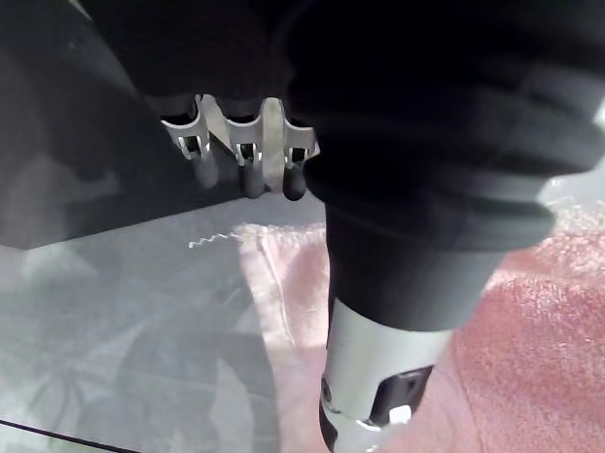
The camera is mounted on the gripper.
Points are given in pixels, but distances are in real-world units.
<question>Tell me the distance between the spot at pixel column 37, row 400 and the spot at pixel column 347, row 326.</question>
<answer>Roughly 37.8 cm</answer>
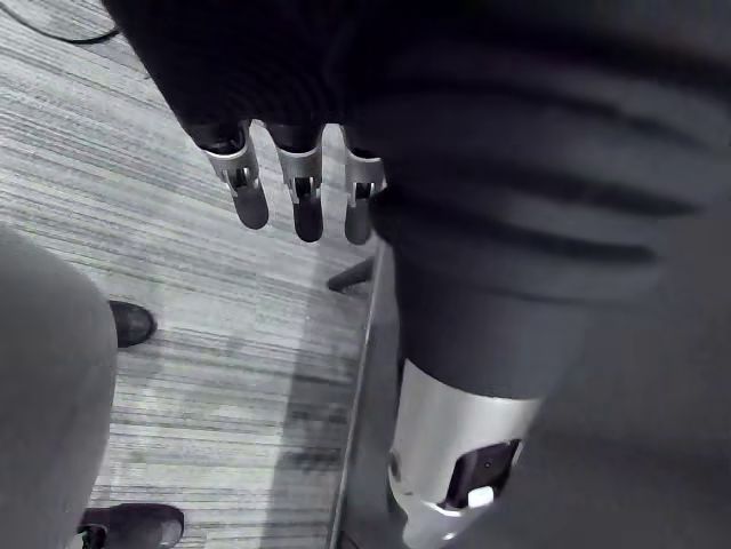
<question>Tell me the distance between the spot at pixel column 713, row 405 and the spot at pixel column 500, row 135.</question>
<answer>Roughly 16.6 cm</answer>
